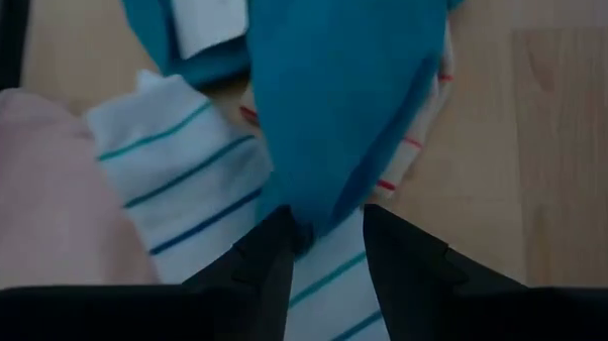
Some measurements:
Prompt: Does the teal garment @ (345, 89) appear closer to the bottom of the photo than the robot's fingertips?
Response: No.

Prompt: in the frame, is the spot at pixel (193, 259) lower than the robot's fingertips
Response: Yes.

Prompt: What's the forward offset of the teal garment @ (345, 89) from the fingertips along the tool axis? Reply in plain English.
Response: The approach-axis offset between the TCP and the teal garment @ (345, 89) is 13 mm.

